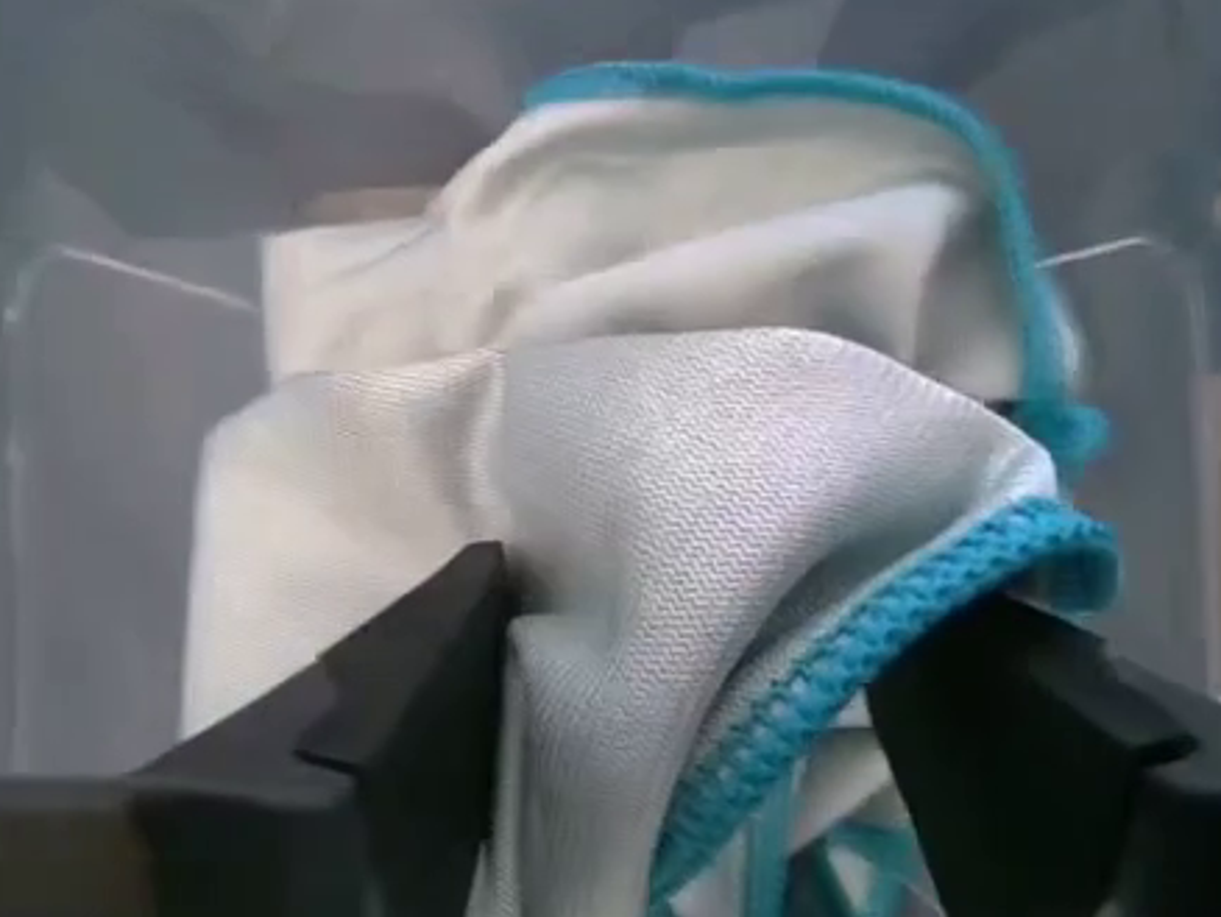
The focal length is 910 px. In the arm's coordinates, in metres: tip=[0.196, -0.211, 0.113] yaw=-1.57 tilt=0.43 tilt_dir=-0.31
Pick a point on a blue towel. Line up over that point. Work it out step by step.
Blue towel: at (695, 483)
Going straight down, the gripper lands at: (673, 596)
Error right in the picture ~ -0.004 m
Error up in the picture ~ 0.014 m
Picture right, in the arm's axes = (cos(yaw), sin(yaw)) = (cos(-1.57), sin(-1.57)) = (0.001, -1.000)
Picture up, in the arm's axes = (-sin(yaw), cos(yaw)) = (1.000, 0.001)
Move = error right * picture right + error up * picture up = -0.004 * (0.001, -1.000) + 0.014 * (1.000, 0.001) = (0.014, 0.004) m
Target = tip + move = (0.196, -0.211) + (0.014, 0.004) = (0.210, -0.207) m
Distance to move = sqrt(0.014**2 + 0.004**2) = 0.015 m
Lined up before the move (within 0.02 m)? 0.015 < 0.02, so yes
